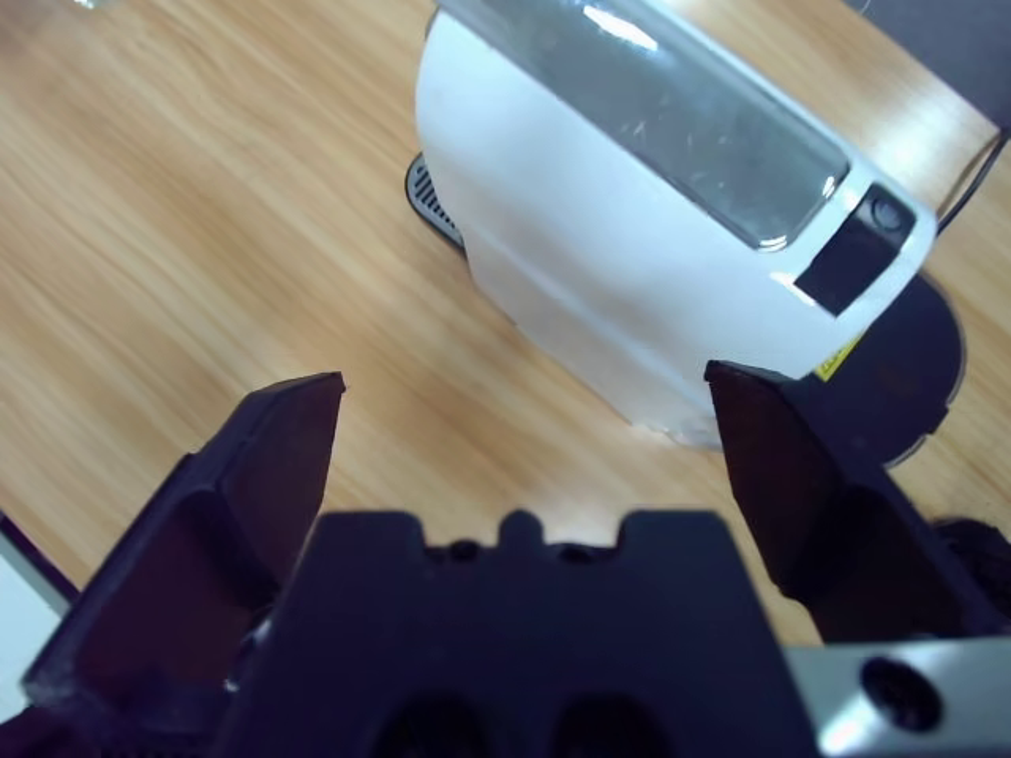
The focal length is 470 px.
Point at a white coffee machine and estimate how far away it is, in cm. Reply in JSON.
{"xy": [634, 239], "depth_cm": 17.7}
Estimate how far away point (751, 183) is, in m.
0.159
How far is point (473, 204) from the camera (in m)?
0.229
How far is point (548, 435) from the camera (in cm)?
37.1
